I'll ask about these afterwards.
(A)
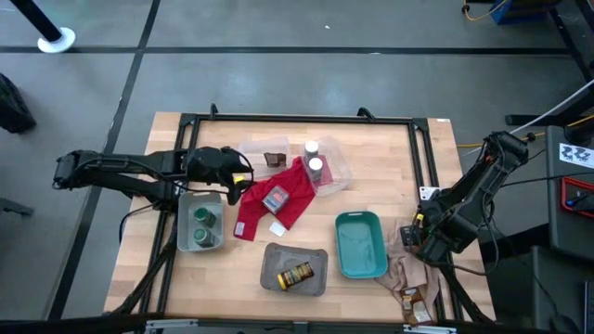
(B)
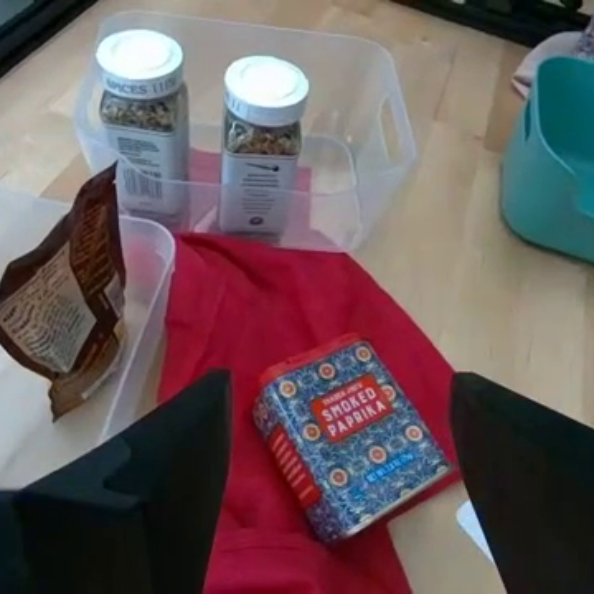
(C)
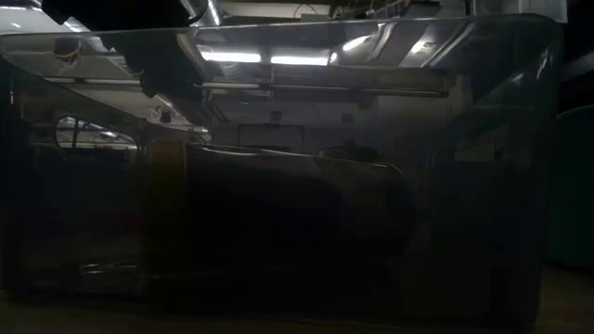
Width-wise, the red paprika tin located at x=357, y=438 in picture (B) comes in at 7 centimeters.
